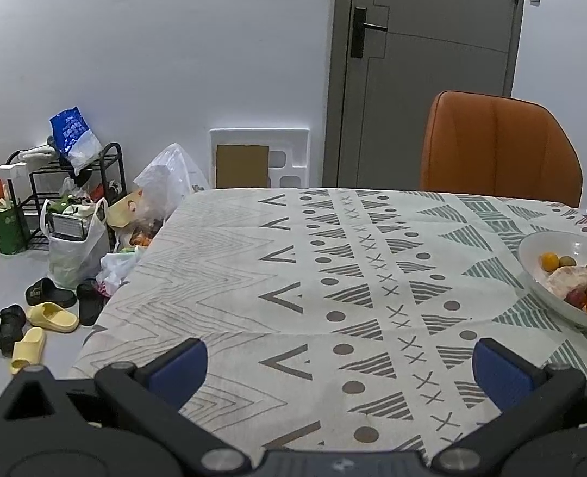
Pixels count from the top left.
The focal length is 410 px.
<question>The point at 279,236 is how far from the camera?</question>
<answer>Approximately 52.0 cm.</answer>
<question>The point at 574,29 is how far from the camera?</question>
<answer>Approximately 111.2 cm.</answer>
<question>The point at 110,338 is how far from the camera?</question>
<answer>Approximately 34.1 cm.</answer>
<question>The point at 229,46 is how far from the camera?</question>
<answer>Approximately 162.1 cm.</answer>
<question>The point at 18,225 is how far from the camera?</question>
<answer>Approximately 180.1 cm.</answer>
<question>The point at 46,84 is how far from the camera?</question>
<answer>Approximately 165.3 cm.</answer>
